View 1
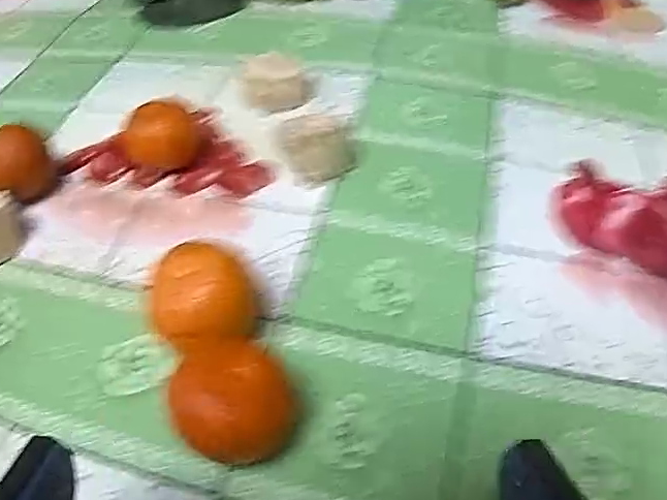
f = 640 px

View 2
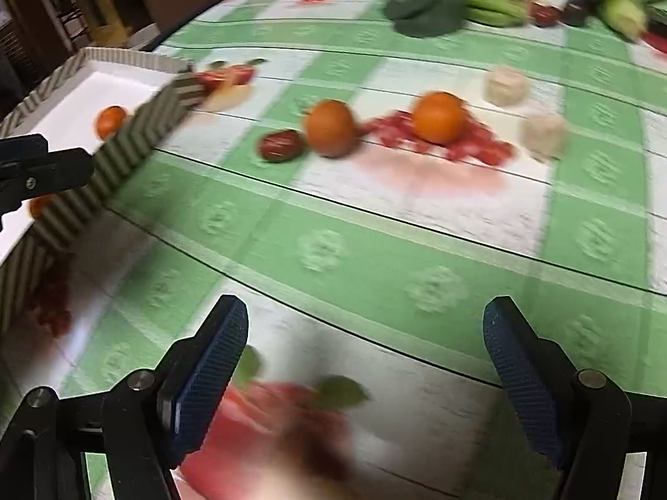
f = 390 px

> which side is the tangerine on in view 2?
right
